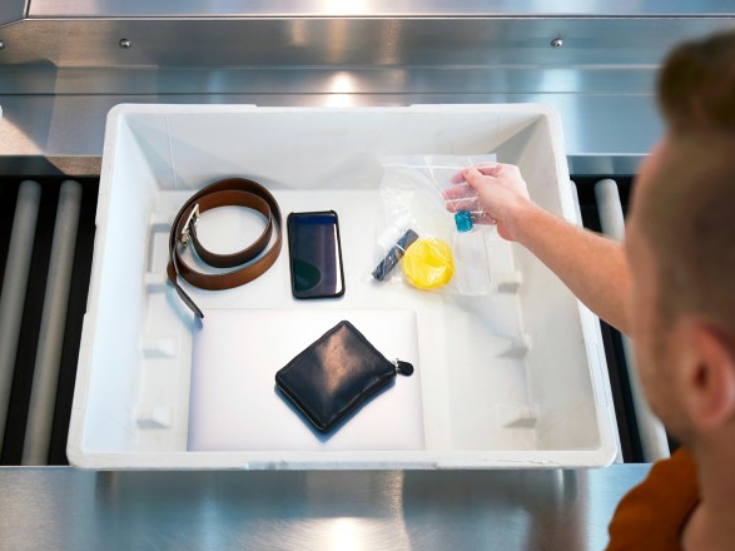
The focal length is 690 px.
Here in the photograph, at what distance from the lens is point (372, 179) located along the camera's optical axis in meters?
1.03

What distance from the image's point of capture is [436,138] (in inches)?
38.4

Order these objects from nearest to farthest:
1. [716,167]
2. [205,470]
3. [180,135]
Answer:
[716,167]
[205,470]
[180,135]

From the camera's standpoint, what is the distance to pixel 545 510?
0.79 meters

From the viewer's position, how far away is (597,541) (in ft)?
2.54

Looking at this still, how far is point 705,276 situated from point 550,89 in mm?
818

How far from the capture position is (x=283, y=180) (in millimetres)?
1028

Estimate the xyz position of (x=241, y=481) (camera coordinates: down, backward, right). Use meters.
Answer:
(0.24, -0.80, -0.15)

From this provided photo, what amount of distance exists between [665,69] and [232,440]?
0.66 meters

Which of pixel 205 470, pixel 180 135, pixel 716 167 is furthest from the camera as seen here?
pixel 180 135

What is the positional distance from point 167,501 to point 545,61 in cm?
84

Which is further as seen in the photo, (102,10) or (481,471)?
(102,10)

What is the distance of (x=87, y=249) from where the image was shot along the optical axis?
1072 millimetres

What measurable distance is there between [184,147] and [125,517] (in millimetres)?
490

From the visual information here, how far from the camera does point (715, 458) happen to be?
15.1 inches

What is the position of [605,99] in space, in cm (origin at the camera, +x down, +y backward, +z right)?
(-28, -108, 37)

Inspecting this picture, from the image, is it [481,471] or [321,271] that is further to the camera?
[321,271]

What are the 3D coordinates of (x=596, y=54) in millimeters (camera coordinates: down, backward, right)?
(-348, -1084, 361)

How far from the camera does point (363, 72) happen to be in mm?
1089

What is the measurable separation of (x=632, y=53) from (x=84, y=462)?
97 cm

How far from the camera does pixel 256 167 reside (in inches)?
39.6

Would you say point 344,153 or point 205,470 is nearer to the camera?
point 205,470

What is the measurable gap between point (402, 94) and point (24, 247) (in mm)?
607
